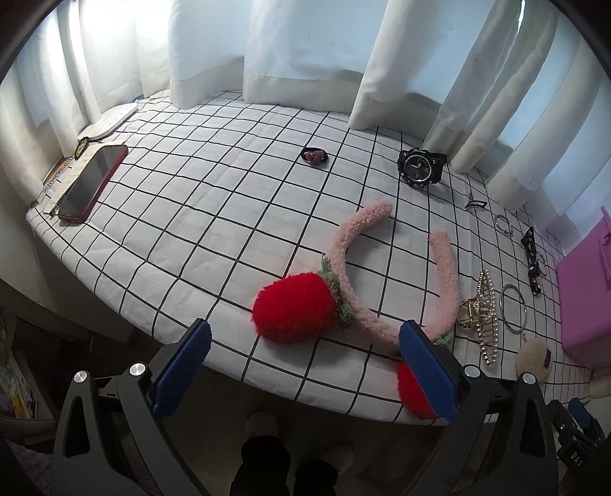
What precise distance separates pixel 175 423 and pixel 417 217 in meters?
1.06

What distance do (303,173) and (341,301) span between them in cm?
17.5

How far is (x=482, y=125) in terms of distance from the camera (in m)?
0.25

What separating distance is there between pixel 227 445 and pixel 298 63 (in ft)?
3.75

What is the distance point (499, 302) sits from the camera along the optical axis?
22.1 centimetres

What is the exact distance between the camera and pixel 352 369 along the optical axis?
0.577 ft

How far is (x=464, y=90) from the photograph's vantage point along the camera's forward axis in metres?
0.22

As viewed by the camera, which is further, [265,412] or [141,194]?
[265,412]

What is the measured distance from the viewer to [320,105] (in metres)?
0.36

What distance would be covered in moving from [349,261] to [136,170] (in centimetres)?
31.5

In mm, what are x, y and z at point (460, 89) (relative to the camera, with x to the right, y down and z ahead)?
(226, -242, 219)

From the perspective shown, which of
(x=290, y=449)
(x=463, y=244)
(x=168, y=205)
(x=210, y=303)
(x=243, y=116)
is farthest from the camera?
(x=290, y=449)

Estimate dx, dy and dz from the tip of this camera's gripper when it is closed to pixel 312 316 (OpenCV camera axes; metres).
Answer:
(0.005, 0.008, 0.031)

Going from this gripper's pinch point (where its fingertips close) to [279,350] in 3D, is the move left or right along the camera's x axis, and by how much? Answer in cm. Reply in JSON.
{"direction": "left", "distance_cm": 2.1}

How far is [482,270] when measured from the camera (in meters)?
0.24

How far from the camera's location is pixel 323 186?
0.884 feet

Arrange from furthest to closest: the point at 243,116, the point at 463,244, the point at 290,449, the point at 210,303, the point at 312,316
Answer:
1. the point at 290,449
2. the point at 243,116
3. the point at 463,244
4. the point at 210,303
5. the point at 312,316

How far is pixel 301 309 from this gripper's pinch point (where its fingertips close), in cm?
3.2

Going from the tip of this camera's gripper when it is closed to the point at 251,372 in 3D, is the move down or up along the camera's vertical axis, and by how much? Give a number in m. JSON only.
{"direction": "down", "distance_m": 0.058}

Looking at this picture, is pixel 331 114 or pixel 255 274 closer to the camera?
pixel 255 274

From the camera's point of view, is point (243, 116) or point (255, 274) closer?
point (255, 274)

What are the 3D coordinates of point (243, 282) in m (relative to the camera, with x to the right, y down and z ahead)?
(-0.055, 0.024, 0.202)

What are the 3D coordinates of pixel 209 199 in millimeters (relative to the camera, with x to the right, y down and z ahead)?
(-108, -63, 242)

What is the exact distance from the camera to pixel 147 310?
0.17 meters

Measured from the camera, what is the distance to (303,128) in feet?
1.08

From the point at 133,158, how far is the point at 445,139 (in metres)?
0.50

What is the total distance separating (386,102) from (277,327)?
14.08 inches
